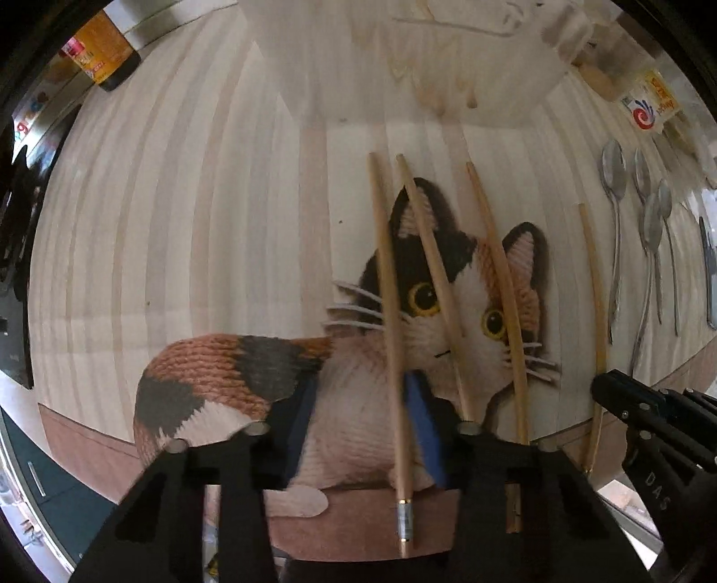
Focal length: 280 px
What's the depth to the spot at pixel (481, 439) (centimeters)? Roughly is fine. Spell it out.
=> Seven centimetres
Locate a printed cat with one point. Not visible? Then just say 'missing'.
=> (479, 288)
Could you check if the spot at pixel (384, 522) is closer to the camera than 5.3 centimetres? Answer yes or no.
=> No
